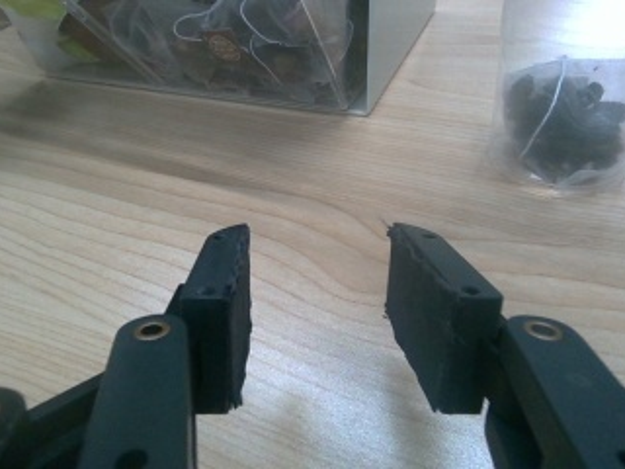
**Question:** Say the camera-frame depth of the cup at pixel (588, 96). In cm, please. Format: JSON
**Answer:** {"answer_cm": 14}

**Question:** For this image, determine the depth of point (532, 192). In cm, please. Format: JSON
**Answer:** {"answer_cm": 17}

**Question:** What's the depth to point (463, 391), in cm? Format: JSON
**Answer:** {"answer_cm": 8}

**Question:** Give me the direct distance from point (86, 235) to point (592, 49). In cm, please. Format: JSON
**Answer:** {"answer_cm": 20}

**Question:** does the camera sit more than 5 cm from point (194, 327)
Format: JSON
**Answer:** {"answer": true}

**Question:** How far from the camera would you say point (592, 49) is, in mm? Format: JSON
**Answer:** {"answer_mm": 130}

